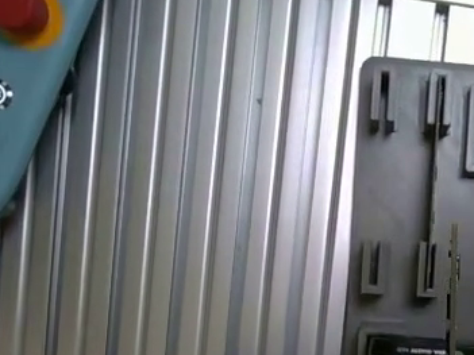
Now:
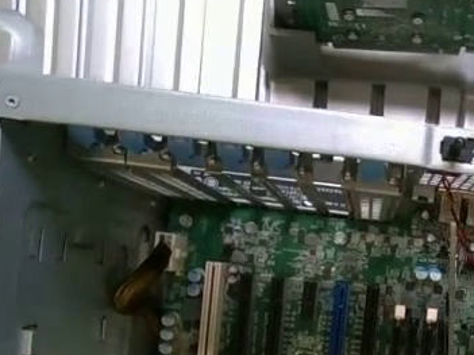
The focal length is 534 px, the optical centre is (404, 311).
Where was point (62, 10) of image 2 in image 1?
[151, 317]
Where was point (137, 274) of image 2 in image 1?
out of view
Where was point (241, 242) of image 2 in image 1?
out of view
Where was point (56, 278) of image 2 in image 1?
out of view
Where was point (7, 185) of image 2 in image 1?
out of view
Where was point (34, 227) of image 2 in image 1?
out of view
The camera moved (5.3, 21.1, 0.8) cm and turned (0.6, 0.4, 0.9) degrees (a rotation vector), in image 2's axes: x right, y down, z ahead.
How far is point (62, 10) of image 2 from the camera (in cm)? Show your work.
In image 1: (151, 317)
Lens distortion: too large to triangulate
Depth ~ 35.0 cm
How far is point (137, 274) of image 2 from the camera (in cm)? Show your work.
In image 1: out of view, so can't triangulate
Depth ~ 28.0 cm
